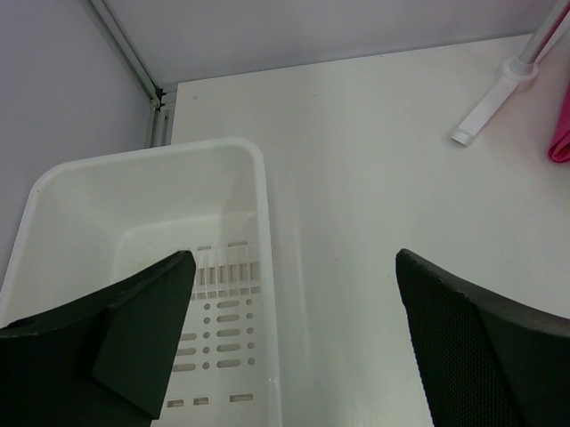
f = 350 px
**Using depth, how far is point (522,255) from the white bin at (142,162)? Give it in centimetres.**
It comes to 50.5 centimeters.

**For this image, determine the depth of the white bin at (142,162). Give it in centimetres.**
Approximately 41.2 centimeters.

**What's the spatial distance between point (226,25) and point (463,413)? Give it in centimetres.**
66.7 centimeters

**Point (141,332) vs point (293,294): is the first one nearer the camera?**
Yes.

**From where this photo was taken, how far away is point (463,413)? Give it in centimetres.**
9.0 centimeters or so.

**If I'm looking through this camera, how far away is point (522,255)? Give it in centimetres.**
Estimated at 46.4 centimeters.

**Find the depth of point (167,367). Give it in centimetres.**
The camera is 12.1 centimeters from point (167,367).

